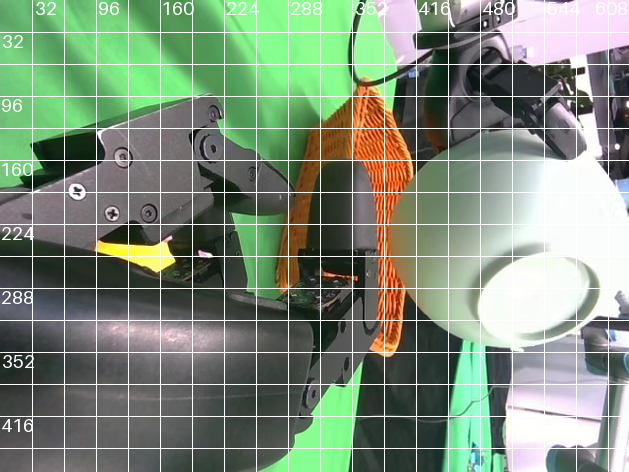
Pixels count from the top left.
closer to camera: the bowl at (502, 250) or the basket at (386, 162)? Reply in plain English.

Closer: the bowl

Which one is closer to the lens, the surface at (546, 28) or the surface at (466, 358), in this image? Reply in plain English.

Closer: the surface at (466, 358)

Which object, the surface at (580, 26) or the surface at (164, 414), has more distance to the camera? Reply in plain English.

It's the surface at (580, 26).

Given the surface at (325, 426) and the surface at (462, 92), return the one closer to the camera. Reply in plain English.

It's the surface at (462, 92).

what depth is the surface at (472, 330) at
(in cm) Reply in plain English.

Its depth is about 30.6 cm.

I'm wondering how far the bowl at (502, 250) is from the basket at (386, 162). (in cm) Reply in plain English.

Looks like 30.6 cm.

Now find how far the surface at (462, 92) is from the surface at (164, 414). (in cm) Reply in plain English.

roughly 32.9 cm

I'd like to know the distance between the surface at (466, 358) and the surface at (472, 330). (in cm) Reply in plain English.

Roughly 62.1 cm.

